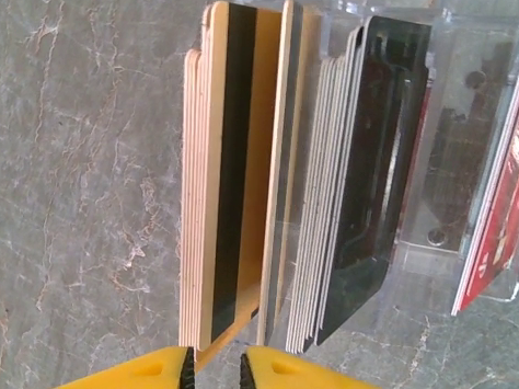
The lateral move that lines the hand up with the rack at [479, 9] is 10.1 centimeters to the right.
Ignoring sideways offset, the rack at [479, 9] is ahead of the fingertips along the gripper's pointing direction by 11.4 centimeters.
